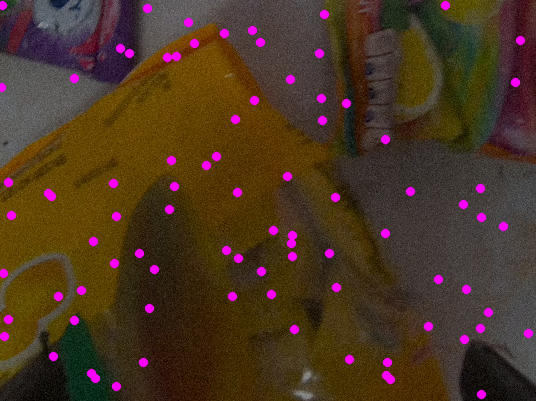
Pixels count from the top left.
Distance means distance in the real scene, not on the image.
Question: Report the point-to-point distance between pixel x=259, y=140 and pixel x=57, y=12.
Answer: approx. 13.7 centimeters

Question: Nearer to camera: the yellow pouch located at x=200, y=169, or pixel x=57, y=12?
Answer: the yellow pouch located at x=200, y=169

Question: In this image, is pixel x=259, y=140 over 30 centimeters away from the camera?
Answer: no

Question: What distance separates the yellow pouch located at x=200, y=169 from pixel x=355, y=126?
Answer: approx. 6.1 centimeters

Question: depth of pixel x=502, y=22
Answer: approx. 11.8 centimeters

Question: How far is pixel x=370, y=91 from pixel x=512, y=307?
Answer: approx. 8.6 centimeters

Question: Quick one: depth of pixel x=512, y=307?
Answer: approx. 14.9 centimeters

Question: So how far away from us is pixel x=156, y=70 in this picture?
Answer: approx. 13.0 centimeters

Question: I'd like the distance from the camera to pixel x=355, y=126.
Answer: approx. 14.7 centimeters

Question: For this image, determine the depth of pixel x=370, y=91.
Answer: approx. 14.3 centimeters

